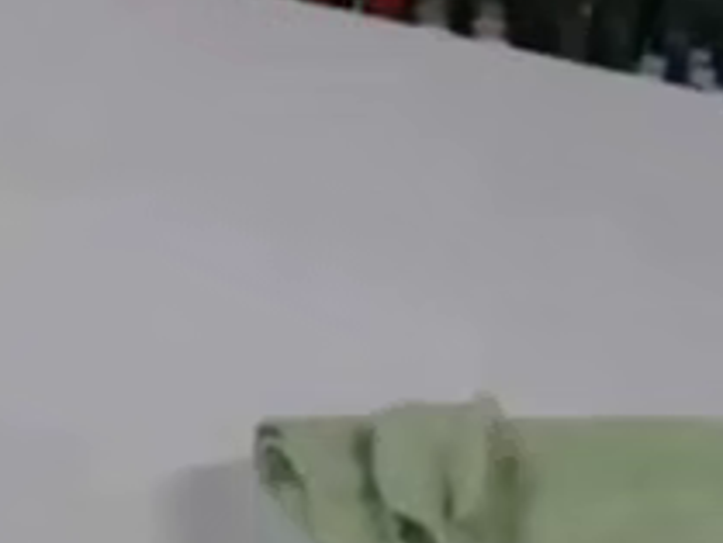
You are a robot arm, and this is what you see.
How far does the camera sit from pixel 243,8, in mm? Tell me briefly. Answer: The estimated depth of pixel 243,8 from the camera is 511mm.
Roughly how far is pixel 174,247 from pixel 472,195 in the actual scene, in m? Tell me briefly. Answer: The 3D distance between pixel 174,247 and pixel 472,195 comes to 0.122m.
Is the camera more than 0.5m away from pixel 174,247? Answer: no
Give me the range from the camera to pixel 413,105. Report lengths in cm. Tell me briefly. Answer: From the viewpoint of this photo, pixel 413,105 is 46.4cm away.
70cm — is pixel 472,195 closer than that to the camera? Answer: yes
